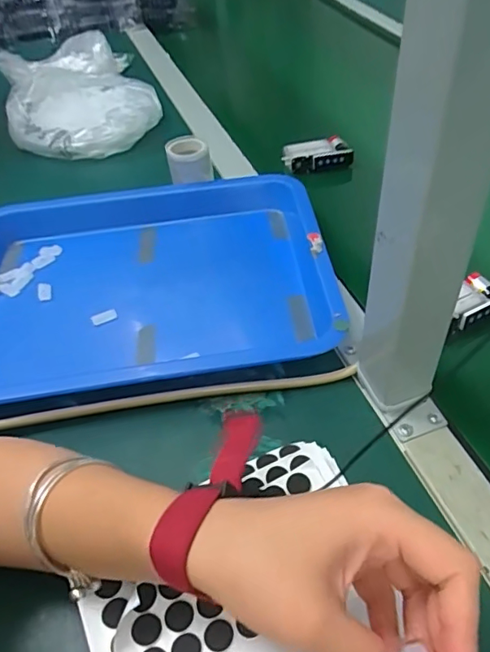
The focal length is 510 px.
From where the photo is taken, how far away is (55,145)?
2.228ft

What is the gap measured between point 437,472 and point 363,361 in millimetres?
104

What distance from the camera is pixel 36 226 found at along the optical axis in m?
0.56

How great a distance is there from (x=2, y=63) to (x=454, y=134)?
0.81 m

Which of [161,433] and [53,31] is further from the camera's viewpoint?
[53,31]

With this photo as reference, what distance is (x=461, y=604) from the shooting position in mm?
163

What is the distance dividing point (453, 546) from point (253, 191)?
44.7cm

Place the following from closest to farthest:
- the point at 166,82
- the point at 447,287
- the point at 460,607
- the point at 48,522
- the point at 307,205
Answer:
the point at 460,607
the point at 48,522
the point at 447,287
the point at 307,205
the point at 166,82

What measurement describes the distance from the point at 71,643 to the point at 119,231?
0.39 m

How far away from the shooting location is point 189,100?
0.94 metres

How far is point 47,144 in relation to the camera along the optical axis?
27.10 inches

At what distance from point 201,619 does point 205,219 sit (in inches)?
15.70

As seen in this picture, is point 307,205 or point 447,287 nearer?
point 447,287

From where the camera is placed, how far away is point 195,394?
39.2 centimetres

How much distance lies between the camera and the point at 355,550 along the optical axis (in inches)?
7.06

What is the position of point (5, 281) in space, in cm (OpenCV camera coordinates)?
(-21.9, -3.9, 51.3)

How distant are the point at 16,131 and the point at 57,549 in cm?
60.7

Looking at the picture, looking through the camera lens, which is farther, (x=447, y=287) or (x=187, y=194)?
(x=187, y=194)

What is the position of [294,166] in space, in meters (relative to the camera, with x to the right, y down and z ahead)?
(0.064, -0.191, 0.635)

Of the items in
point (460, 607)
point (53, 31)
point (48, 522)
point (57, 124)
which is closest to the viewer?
point (460, 607)

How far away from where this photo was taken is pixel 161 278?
513 mm

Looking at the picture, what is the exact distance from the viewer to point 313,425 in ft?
1.23

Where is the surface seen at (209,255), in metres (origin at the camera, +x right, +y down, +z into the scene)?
(-0.033, -0.069, 0.535)
